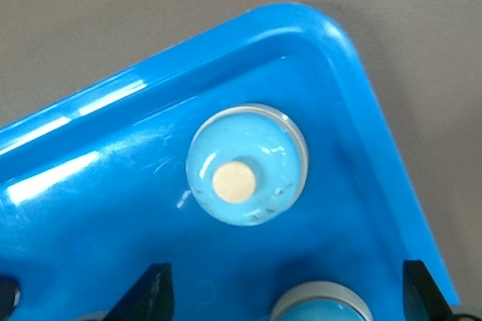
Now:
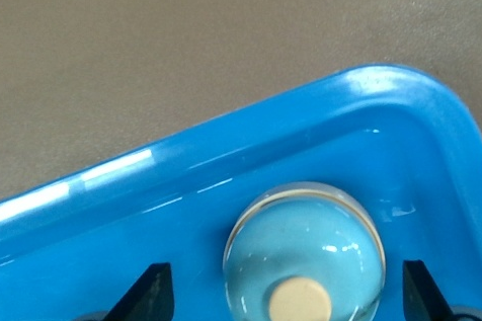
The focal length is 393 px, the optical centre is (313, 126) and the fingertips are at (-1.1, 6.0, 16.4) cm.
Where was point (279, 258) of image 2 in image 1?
[221, 149]
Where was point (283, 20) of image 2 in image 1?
out of view
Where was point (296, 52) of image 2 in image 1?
out of view
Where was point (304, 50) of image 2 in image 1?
out of view
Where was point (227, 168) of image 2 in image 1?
[185, 88]
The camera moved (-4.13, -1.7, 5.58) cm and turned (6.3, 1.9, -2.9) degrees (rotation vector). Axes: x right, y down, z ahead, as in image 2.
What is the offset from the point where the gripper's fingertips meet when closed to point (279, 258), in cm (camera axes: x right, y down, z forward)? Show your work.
In image 1: (221, 149)
Lens distortion: small
Without the rotation = (221, 149) rotated by (-6.3, -1.9, 2.9) degrees = (204, 188)
Disparity in x = 204 - 279 = -75 px
Pixels from centre = 204 - 313 = -109 px
Depth = (focal length * move right - pixels from centre * move ahead) / disparity = (393 * (-4.13) - (-109) * 5.58) / (-75) = (-1623.09 - (-608.22)) / (-75) = -1014.87 / (-75) = 13.5 cm
Right of the camera = (x - centre x) * depth / focal length = (279 - 313) * 13.5 / 393 = -1.2 cm
Down from the camera = (y - centre y) * depth / focal length = (258 - 126) * 13.5 / 393 = 4.5 cm
From the fingertips = (right, down, depth) - fingertips = (-1.2, 4.5, 13.5) - (-1.1, 6.0, 16.4) = (-0.1, -1.5, -2.9) cm
Is that point where the fingertips would close? maybe
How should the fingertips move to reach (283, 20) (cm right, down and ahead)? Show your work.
In image 1: out of view, so can't triangulate
Depth by eye ≈ 16.3 cm
Right of the camera = (x - centre x) * depth / focal length = (283 - 313) * 16.3 / 393 = -1.2 cm
Down from the camera = (y - centre y) * depth / focal length = (20 - 126) * 16.3 / 393 = -4.4 cm
From the fingertips = (right, down, depth) - fingertips = (-1.2, -4.4, 16.3) - (-1.1, 6.0, 16.4) = (-0.1, -10.4, -0.1) cm
Is that point where the fingertips would close? no
